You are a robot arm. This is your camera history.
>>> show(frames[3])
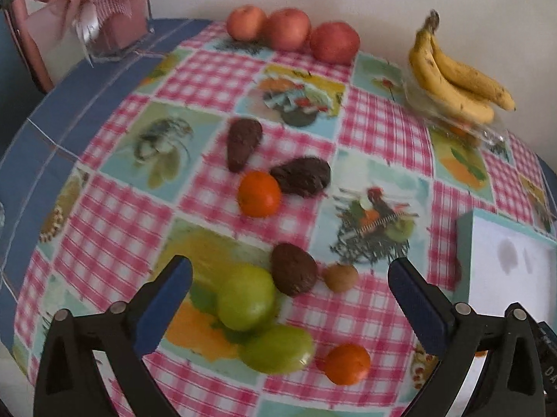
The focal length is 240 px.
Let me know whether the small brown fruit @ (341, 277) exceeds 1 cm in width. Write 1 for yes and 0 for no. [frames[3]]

1

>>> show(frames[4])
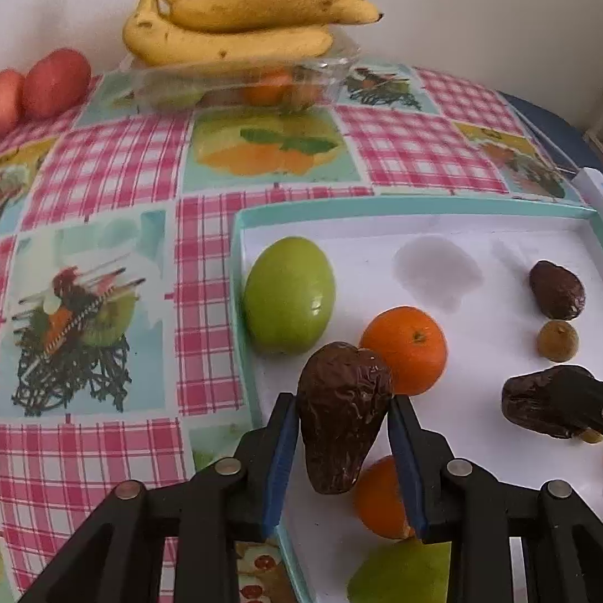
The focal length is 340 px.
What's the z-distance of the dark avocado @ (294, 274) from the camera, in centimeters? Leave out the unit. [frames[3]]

16.0

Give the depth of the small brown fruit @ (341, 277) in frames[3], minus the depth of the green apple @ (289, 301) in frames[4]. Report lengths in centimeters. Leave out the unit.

3.6

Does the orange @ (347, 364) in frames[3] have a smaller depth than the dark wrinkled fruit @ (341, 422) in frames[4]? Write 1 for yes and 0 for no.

0

